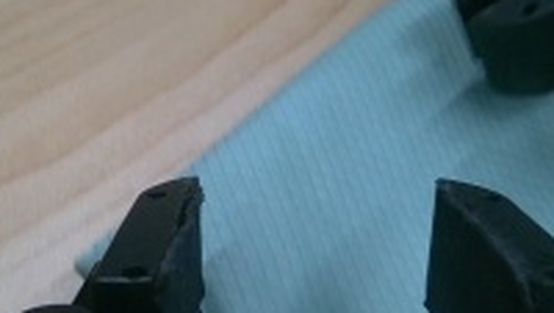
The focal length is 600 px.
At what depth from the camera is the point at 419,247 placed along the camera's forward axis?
12.5 cm

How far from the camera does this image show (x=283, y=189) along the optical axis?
126 millimetres

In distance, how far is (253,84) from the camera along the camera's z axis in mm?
163

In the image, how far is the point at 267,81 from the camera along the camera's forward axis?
16.4 centimetres

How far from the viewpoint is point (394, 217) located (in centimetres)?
12.9

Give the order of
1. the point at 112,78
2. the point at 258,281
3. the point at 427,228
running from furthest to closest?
1. the point at 112,78
2. the point at 427,228
3. the point at 258,281

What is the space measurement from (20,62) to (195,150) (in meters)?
0.053

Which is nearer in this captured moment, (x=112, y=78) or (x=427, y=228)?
(x=427, y=228)

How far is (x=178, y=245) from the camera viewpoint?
0.078 metres

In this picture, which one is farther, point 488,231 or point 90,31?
point 90,31

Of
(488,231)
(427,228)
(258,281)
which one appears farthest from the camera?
(427,228)

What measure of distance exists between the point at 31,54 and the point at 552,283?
0.138m

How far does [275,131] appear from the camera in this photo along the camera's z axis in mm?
138

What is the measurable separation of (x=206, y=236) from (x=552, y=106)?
106mm

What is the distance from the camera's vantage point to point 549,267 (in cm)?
7.0

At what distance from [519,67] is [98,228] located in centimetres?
9.8

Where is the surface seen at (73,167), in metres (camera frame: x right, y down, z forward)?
(-0.047, 0.003, 0.138)

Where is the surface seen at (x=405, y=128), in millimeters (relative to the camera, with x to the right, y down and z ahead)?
(31, -7, 148)

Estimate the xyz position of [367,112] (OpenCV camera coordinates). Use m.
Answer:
(0.022, -0.011, 0.148)

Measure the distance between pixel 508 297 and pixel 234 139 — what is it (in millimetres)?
76

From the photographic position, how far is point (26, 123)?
0.144m
